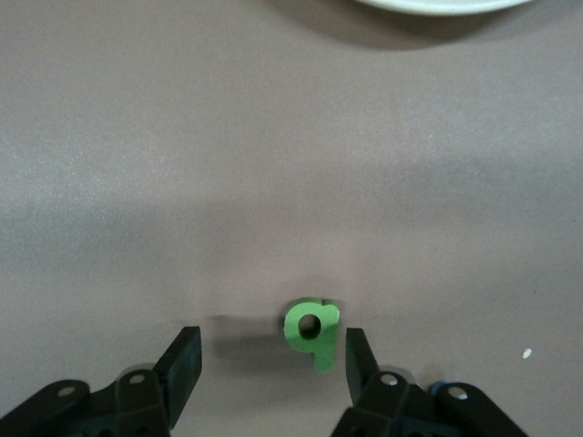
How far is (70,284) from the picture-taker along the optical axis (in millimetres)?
159

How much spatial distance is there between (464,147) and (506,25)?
0.180 ft

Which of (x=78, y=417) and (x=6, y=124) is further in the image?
(x=6, y=124)

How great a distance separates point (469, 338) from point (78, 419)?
15.9 centimetres

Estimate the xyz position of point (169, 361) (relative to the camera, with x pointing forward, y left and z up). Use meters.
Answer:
(0.125, 0.044, -0.050)

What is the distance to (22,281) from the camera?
15.9 cm

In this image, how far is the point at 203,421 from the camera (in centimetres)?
16.8

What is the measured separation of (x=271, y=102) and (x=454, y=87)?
0.264 ft

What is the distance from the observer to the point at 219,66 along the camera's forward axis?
0.493 feet

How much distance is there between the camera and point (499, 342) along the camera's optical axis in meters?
0.17

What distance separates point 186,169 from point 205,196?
0.046 ft

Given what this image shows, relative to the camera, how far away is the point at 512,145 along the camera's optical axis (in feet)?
0.52

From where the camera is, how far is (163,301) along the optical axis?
0.528 feet

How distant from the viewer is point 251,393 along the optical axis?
16.7cm

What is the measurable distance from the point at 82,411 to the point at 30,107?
0.13 meters

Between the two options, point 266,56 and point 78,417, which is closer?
point 78,417

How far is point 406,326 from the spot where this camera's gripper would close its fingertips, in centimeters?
6.4

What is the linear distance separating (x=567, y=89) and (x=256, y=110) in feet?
0.45

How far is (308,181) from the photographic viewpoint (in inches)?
6.16

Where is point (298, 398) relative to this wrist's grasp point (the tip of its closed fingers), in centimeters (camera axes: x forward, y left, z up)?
(0.4, -1.2, -2.2)

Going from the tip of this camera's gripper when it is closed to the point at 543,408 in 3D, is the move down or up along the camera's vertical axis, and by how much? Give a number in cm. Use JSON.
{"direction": "down", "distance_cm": 2.9}

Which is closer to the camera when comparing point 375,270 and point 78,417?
point 78,417

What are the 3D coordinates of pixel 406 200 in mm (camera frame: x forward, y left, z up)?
(159, -50, 10)

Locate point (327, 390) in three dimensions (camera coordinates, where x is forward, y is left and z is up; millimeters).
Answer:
(168, -16, -80)

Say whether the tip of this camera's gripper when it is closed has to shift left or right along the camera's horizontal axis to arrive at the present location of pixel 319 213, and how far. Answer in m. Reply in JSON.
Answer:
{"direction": "right", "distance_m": 0.021}
